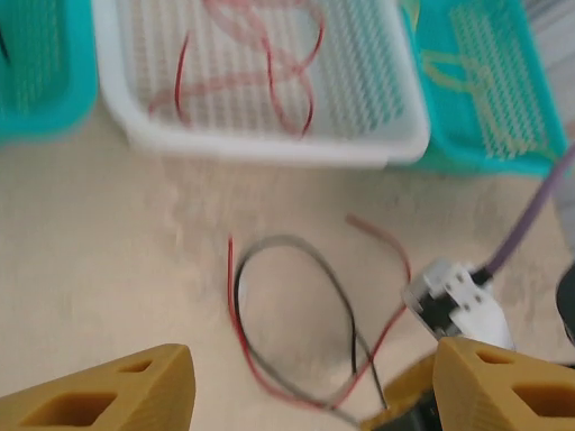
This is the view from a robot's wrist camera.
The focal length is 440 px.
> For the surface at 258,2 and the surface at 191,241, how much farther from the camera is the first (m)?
0.101
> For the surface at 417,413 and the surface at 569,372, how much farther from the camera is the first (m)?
0.178
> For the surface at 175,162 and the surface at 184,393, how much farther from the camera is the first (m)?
0.266
